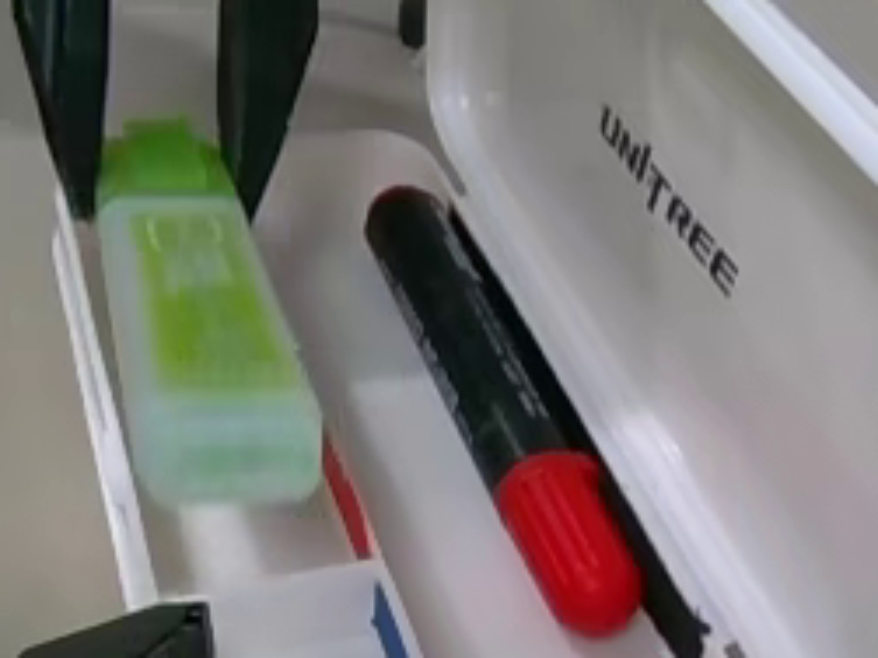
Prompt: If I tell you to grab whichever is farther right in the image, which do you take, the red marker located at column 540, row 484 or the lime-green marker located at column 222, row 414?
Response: the red marker

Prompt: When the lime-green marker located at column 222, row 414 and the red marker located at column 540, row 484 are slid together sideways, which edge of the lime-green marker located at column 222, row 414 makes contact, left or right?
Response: right

